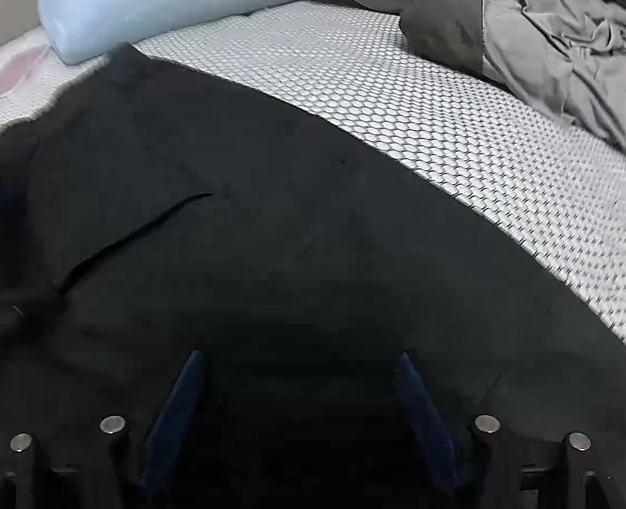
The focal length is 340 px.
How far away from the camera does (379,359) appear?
6.01 inches

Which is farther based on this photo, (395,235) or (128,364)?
(395,235)

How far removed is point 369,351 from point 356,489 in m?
0.064

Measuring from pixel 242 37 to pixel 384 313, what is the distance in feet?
1.278

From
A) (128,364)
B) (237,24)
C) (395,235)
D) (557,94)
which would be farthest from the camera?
(237,24)

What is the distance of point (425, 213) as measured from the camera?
0.201 metres

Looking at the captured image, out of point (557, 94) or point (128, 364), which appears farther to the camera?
point (557, 94)

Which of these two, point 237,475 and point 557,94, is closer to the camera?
point 237,475

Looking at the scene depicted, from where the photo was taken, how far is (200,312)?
0.168m

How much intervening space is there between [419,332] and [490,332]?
0.136 feet

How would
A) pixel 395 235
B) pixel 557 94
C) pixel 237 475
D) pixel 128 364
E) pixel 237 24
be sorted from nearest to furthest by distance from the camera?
1. pixel 237 475
2. pixel 128 364
3. pixel 395 235
4. pixel 557 94
5. pixel 237 24

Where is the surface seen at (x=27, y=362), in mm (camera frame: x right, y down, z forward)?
(-166, 61, 142)

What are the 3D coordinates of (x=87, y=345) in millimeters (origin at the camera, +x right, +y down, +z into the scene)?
(-121, 48, 152)

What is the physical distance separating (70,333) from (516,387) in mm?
244

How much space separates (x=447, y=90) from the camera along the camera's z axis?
0.279 metres

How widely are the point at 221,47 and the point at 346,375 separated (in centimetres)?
38.8

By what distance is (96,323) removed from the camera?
0.159 metres

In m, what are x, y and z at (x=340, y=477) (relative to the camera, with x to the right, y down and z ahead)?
(0.012, 0.094, 0.124)

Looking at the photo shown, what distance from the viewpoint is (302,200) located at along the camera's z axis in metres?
0.208

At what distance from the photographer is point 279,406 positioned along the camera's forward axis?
141 millimetres

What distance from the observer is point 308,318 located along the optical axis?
16.6 cm

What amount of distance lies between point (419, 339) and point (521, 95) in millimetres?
286

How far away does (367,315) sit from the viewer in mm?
166
